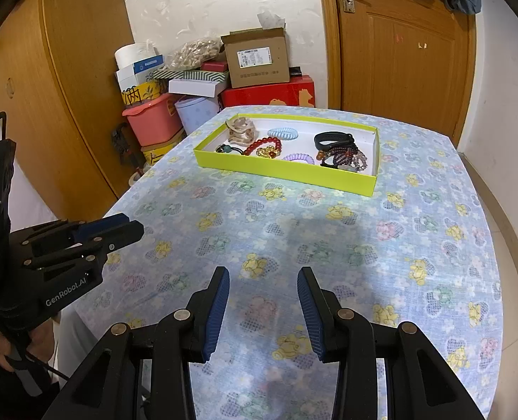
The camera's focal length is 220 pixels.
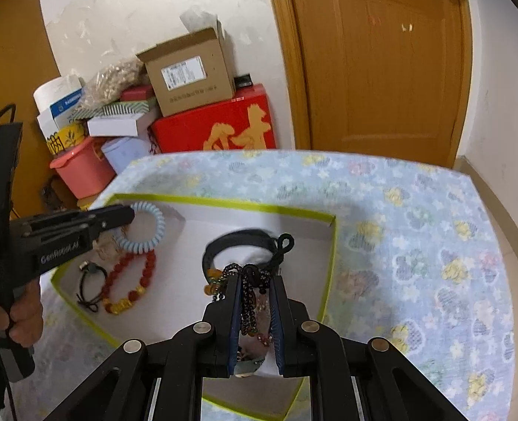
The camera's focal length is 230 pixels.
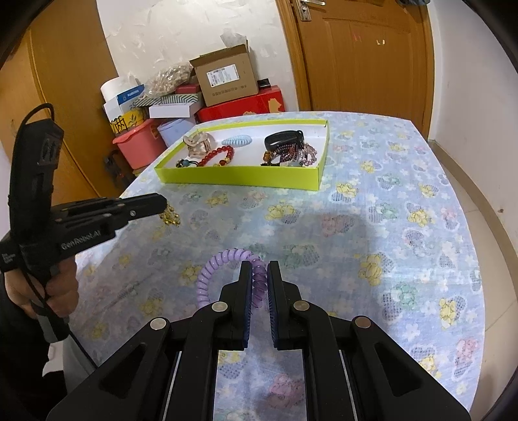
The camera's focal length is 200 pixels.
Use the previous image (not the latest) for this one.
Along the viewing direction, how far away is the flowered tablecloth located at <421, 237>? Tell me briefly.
Somewhere near 17.5 centimeters.
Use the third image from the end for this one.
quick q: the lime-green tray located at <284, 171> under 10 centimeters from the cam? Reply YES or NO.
NO.
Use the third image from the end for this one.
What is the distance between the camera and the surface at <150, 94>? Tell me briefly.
That's 74.8 centimeters.
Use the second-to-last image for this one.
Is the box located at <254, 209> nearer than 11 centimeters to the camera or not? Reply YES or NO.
NO.
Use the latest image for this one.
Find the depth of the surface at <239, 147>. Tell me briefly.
Depth: 34.7 centimeters.
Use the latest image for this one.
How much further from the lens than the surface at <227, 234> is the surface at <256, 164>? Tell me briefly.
The gap is 8.0 centimeters.
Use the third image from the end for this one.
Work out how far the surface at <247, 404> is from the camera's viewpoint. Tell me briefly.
Around 11.8 centimeters.
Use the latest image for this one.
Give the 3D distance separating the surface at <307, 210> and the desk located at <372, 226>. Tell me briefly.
Somewhere around 7.3 centimeters.
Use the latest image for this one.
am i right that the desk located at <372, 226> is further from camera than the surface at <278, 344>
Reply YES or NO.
YES.
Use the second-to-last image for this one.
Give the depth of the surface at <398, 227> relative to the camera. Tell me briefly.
Approximately 18.9 centimeters.
